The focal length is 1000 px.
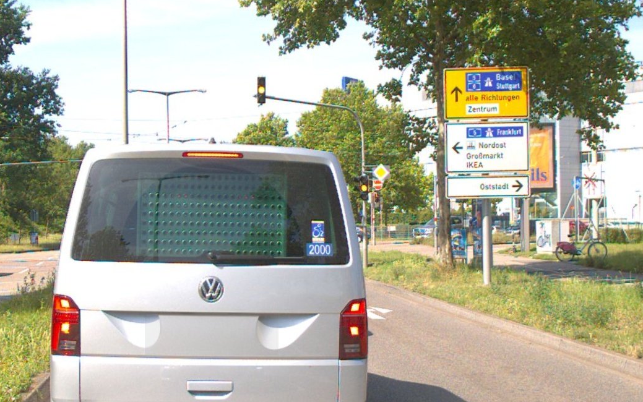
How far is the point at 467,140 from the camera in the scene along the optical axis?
23905 millimetres

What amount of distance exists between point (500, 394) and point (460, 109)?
593 inches

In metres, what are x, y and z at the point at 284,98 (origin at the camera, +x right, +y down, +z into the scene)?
(-1.20, -3.15, 32.38)

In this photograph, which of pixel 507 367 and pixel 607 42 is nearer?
pixel 507 367

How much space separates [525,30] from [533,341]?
44.9ft

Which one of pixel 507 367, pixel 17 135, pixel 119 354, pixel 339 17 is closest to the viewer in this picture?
pixel 119 354

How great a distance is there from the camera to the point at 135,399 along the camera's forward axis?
526cm

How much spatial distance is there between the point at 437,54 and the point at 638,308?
39.7ft

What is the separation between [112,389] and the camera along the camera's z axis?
5.24 meters

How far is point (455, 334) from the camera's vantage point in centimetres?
1490

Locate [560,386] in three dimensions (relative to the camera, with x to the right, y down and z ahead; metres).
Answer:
(2.32, 1.73, 9.98)

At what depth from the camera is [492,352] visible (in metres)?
12.7

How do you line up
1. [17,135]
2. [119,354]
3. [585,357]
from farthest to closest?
[17,135], [585,357], [119,354]

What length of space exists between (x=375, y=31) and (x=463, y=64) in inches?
177

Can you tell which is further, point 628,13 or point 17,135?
point 17,135

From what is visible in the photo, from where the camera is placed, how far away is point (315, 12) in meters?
25.5

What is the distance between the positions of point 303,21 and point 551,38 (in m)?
5.83

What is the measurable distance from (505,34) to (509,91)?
3069 mm

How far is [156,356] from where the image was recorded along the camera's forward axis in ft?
17.3

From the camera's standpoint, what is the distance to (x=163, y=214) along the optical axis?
5.38 meters

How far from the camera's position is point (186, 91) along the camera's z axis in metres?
67.4

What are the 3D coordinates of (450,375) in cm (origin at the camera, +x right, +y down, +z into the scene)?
(133, 173, 1055)
